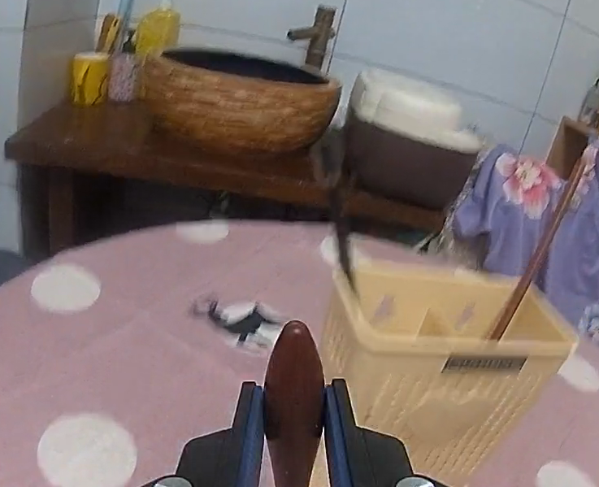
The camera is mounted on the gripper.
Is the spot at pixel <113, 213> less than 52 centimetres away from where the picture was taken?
No.
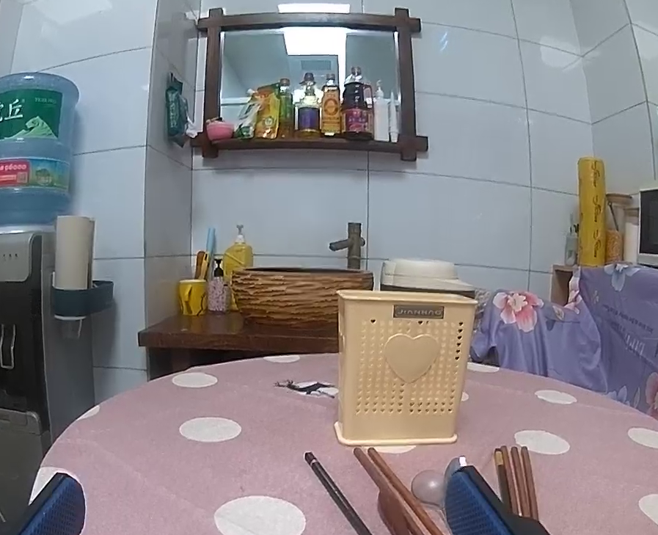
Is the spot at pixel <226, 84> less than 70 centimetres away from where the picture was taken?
No.
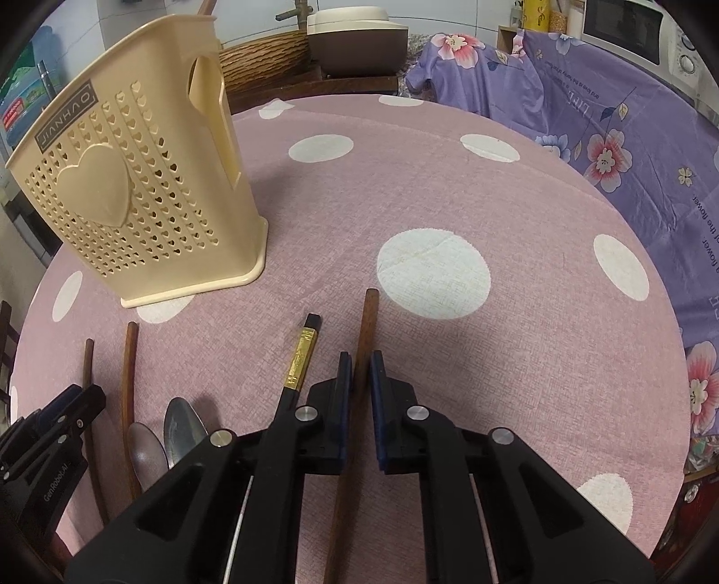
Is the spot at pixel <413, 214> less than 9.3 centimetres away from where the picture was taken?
No.
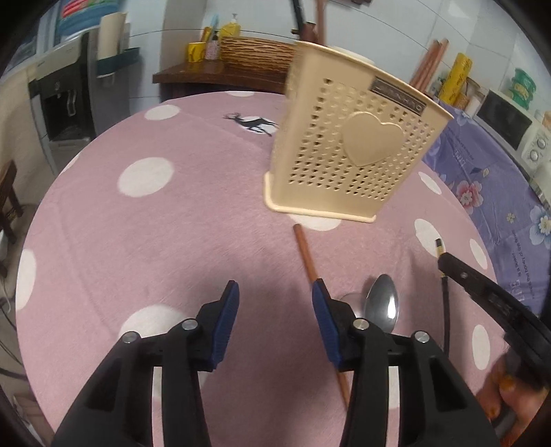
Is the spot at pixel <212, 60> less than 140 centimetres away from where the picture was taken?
Yes.
